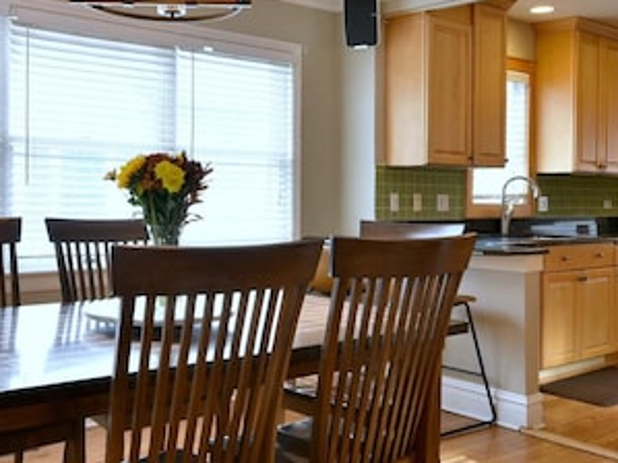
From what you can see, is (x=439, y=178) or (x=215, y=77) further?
(x=439, y=178)

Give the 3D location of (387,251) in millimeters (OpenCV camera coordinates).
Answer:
(177, 43, 1790)

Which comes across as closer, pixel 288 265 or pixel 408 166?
pixel 288 265

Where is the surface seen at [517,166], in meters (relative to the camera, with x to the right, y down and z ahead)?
(1.49, -0.48, 5.67)

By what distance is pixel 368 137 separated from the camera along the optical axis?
187 inches

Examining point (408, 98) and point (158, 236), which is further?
point (408, 98)

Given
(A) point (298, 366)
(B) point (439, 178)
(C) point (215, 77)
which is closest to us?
(A) point (298, 366)

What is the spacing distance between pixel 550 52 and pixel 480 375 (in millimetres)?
2598

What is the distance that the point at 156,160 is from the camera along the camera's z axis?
2117 mm

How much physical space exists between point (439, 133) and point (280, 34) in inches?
44.2

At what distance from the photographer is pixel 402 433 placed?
208 centimetres

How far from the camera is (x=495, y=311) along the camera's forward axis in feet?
13.4

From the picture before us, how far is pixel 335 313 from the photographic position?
70.0 inches

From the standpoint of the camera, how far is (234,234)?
441 cm

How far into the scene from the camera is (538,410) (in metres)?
4.03

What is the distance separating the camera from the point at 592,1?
495 centimetres

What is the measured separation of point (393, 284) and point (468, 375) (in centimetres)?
253

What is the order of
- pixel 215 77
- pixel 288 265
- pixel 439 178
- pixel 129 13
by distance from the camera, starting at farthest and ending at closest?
pixel 439 178 > pixel 215 77 > pixel 129 13 > pixel 288 265

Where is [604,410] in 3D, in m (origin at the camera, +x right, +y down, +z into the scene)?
(1.59, 0.96, 4.40)

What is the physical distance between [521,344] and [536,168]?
212 centimetres

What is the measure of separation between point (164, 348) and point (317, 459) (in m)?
0.62

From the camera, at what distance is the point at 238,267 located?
148 cm

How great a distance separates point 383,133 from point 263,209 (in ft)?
2.92
